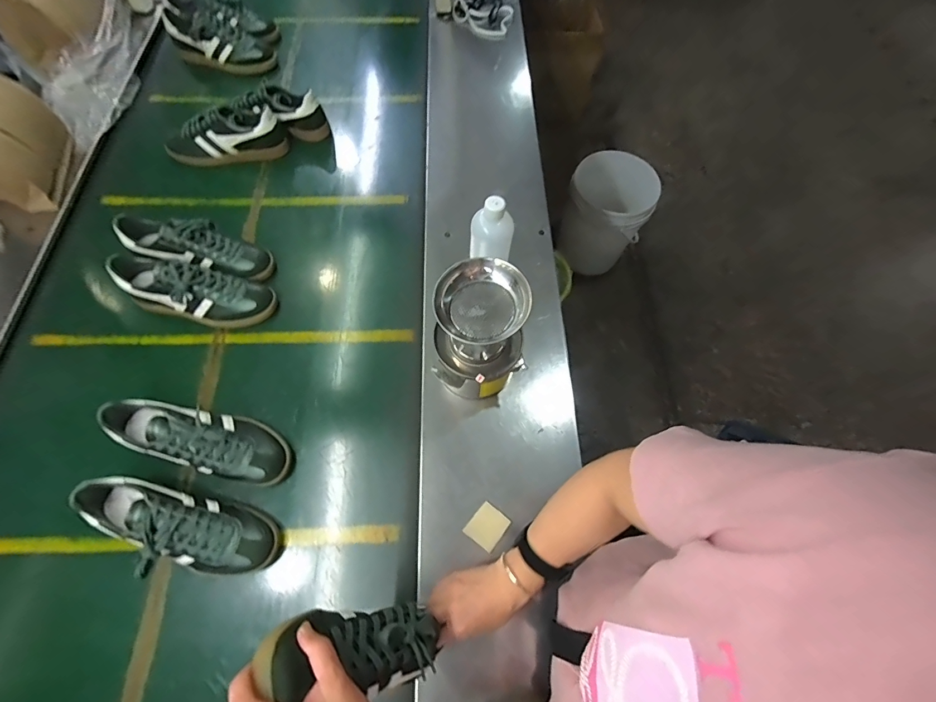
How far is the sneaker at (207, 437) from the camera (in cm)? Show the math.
Edge pixels: (96, 417), (294, 459)
Actual size parallel to the image plane ≈ 32.2 cm
Size in the image = sqrt((294 - 96)^2 + (459 - 417)^2) = 202 px
Focal length ≈ 400 px
Depth = focal length * actual size / size in the image = 400 * 32.2 / 202 = 63.8 cm
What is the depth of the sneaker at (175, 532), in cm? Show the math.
Edge pixels: (69, 502), (281, 551)
Actual size parallel to the image plane ≈ 31.7 cm
Size in the image = sqrt((281 - 69)^2 + (551 - 502)^2) = 218 px
Depth = focal length * actual size / size in the image = 400 * 31.7 / 218 = 58.2 cm
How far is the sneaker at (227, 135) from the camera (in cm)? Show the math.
Edge pixels: (165, 144), (287, 132)
Actual size parallel to the image plane ≈ 28.8 cm
Size in the image = sqrt((287 - 165)^2 + (144 - 132)^2) = 123 px
Depth = focal length * actual size / size in the image = 400 * 28.8 / 123 = 93.7 cm
